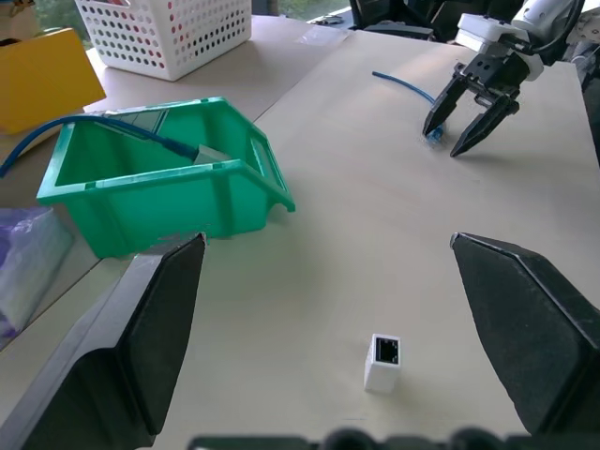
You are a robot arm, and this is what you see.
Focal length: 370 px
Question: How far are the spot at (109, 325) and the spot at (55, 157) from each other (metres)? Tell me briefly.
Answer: roughly 0.263 meters

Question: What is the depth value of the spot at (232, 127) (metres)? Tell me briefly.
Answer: 0.342 meters or so.

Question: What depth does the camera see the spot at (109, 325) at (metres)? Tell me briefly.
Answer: 0.062 meters, roughly.

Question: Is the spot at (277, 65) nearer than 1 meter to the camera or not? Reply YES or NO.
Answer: YES

